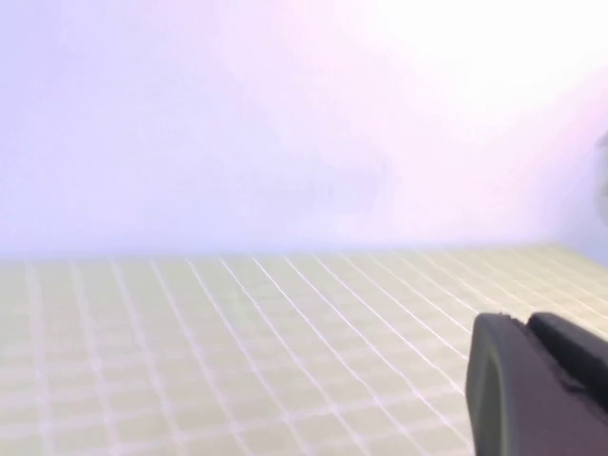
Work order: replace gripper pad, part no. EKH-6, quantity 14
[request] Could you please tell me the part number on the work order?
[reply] The part number is EKH-6.
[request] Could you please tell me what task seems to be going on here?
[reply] No clear task is visible.
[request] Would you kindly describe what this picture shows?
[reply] A blurry view shows a beige surface with pale grid lines in front of a plain, pale lavender-pink background, with a dark gripper-like part at the lower right.
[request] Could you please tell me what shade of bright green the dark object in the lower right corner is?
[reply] It's dark purplish-grey, not green.
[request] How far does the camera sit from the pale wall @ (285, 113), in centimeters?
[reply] The camera is 76.5 cm from the pale wall @ (285, 113).
